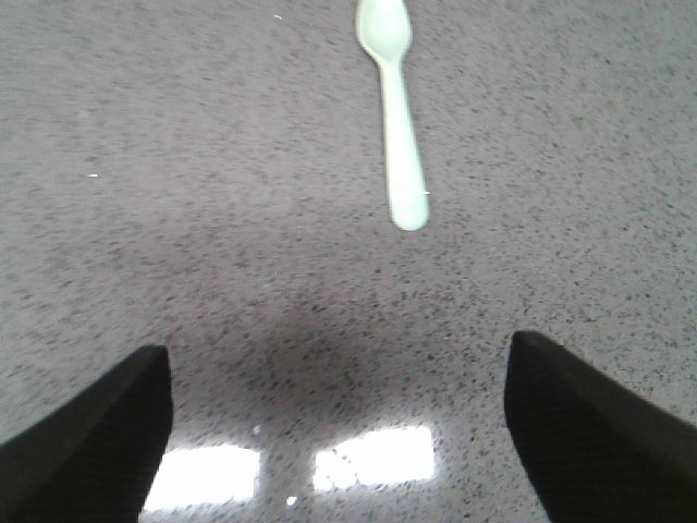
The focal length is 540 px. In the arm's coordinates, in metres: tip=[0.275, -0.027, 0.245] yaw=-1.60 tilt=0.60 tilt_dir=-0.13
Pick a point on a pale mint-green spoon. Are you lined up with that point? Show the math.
Pale mint-green spoon: at (383, 27)
Where the gripper would land, going straight down: (307, 363)
Offset right in the picture: about 0.044 m
Offset up in the picture: about 0.201 m
Picture right, in the arm's axes = (cos(yaw), sin(yaw)) = (cos(-1.60), sin(-1.60)) = (-0.029, -1.000)
Picture up, in the arm's axes = (-sin(yaw), cos(yaw)) = (1.000, -0.029)
Move = offset right * picture right + offset up * picture up = 0.044 * (-0.029, -1.000) + 0.201 * (1.000, -0.029) = (0.200, -0.050) m
Goal = tip + move = (0.275, -0.027) + (0.200, -0.050) = (0.475, -0.077) m
Length of the move = sqrt(0.200^2 + (-0.050)^2) = 0.206 m
Lined up (within 0.02 m)? 0.206 >= 0.02, so no
